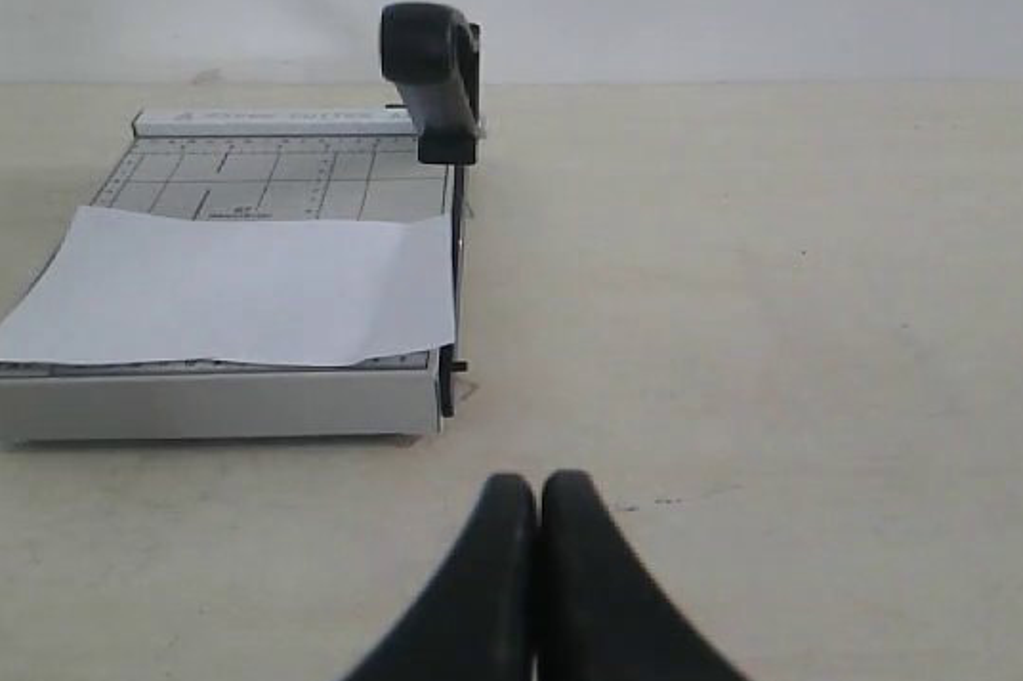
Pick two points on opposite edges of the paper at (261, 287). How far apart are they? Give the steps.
Physical size ≈ 17.8 cm
Opposite edges: (35, 285), (451, 289)
Size in pixels = √((451 - 35)² + (289 - 285)²) = 416 px
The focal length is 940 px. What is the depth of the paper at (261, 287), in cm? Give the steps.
Distance = focal length × physical size / size in pixels = 940 × 17.8 / 416 = 40.2 cm
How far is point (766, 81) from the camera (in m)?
0.674
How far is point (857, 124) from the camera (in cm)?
61.7
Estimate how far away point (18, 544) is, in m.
0.343
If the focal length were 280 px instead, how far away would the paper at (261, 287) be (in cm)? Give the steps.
Distance = focal length × physical size / size in pixels = 280 × 17.8 / 416 = 12.0 cm
